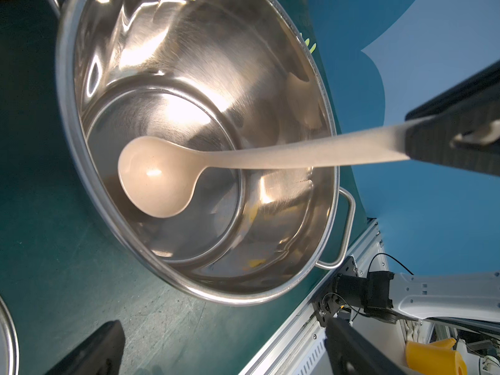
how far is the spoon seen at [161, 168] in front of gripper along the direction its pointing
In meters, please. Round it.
0.15 m
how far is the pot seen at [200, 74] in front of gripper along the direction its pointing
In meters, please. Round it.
0.26 m
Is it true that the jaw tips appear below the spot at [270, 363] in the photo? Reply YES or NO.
NO
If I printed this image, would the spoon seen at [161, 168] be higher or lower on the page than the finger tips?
higher
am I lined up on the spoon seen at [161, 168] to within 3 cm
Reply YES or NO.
NO
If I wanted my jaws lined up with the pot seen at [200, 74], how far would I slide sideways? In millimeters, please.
left 33 mm
